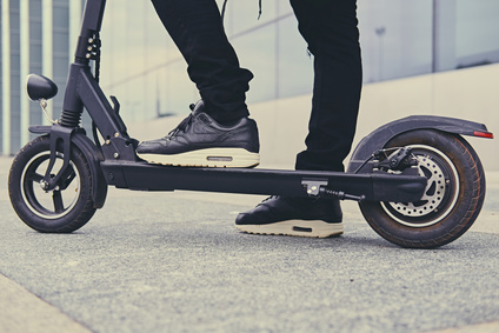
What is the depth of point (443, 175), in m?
1.458
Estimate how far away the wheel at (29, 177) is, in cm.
181.5
